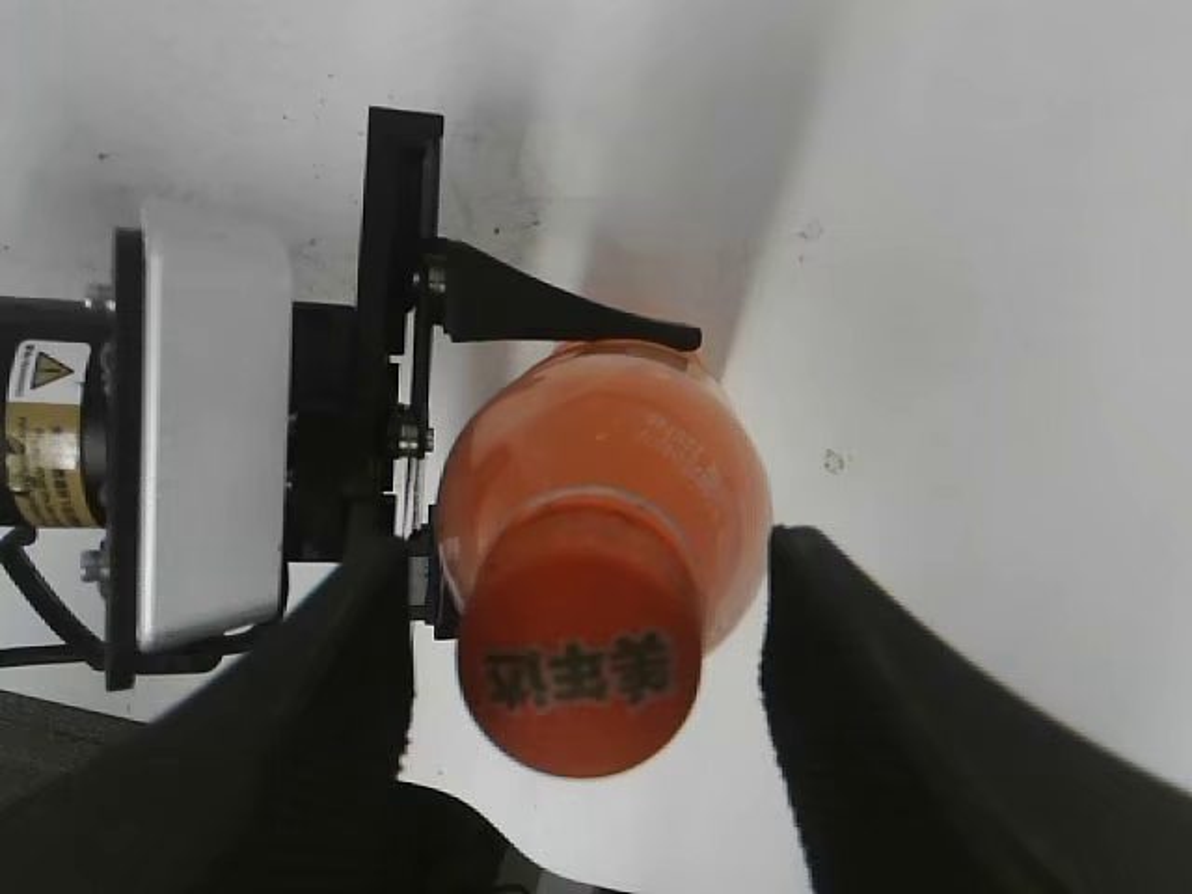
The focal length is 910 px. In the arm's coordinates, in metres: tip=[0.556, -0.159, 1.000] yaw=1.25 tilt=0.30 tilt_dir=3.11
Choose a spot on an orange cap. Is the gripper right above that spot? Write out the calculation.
Orange cap: pixel (582, 660)
Going straight down, the gripper lands at: (591, 605)
Error right in the image ≈ 0.001 m
Error up in the image ≈ 0.001 m
Image right, in the arm's axes = (cos(yaw), sin(yaw)) = (cos(1.25), sin(1.25)) = (0.315, 0.949)
Image up, in the arm's axes = (-sin(yaw), cos(yaw)) = (-0.949, 0.315)
Move = error right * image right + error up * image up = 0.001 * (0.315, 0.949) + 0.001 * (-0.949, 0.315) = (-0.001, 0.001) m
Target = tip + move = (0.556, -0.159) + (-0.001, 0.001) = (0.555, -0.158) m
Length of the move = sqrt((-0.001)^2 + 0.001^2) = 0.001 m
Lined up (within 0.02 m)? 0.001 < 0.02, so yes
